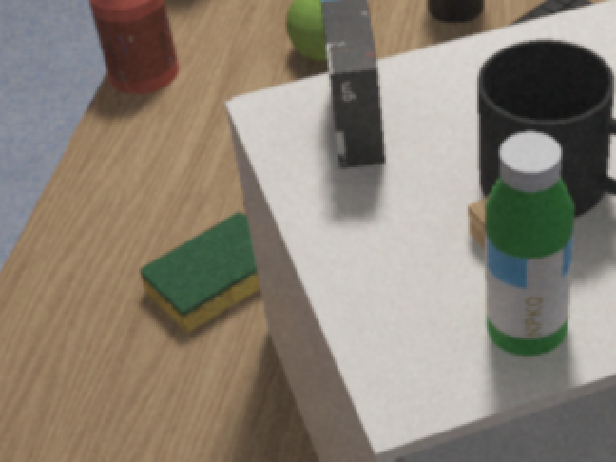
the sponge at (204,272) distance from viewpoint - 107 cm
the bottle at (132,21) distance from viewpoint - 123 cm
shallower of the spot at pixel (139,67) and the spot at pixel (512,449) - the spot at pixel (512,449)
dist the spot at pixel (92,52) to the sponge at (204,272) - 188 cm
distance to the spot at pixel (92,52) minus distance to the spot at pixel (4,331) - 178 cm
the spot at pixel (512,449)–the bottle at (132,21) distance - 56 cm
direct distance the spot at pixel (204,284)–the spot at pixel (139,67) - 30 cm
